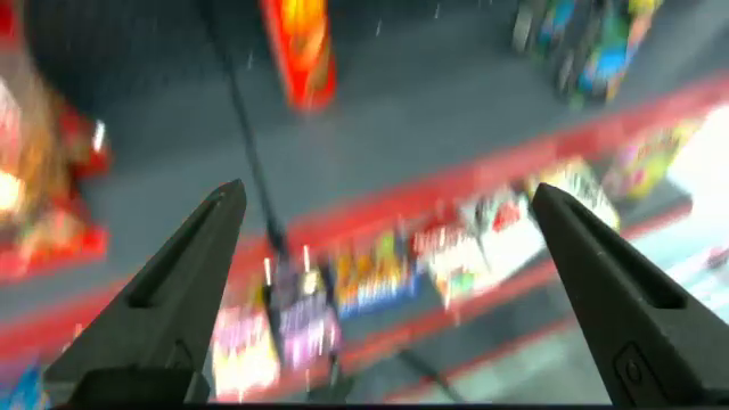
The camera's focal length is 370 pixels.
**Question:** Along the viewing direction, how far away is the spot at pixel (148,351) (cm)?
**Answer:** around 6.7 centimeters

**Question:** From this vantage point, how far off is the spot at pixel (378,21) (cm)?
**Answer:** around 56.8 centimeters

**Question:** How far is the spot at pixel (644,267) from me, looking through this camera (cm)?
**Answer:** around 8.7 centimeters

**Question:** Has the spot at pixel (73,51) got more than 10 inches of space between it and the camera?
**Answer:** yes

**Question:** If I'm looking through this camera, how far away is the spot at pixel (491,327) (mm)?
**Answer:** around 1098 millimeters

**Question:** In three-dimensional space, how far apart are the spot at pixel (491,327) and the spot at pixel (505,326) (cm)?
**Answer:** around 4.1 centimeters

